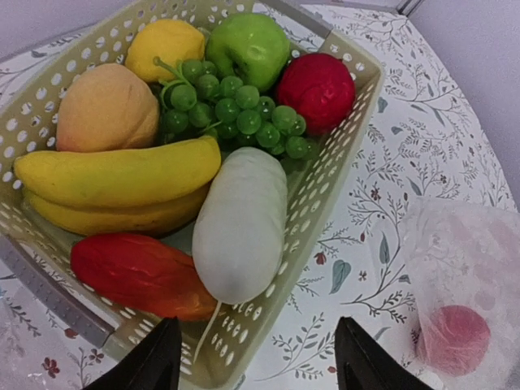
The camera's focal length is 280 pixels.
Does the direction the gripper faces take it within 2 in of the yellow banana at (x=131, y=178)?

No

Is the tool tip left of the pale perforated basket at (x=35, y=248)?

No

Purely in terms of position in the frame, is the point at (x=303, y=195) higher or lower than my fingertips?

Higher

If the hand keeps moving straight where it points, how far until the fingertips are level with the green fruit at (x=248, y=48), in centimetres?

Roughly 17.4 cm

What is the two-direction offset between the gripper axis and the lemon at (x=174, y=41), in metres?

0.066 m to the left / 0.112 m up

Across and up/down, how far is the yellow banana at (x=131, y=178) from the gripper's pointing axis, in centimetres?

7.3 cm to the left / 3.0 cm up

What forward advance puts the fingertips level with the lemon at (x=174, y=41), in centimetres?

Roughly 15.9 cm

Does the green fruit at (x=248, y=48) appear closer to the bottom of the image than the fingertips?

No

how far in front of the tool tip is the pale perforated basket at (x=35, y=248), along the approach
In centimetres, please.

Roughly 3.6 cm

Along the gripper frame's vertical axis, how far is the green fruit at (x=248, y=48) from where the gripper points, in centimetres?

10.4 cm up

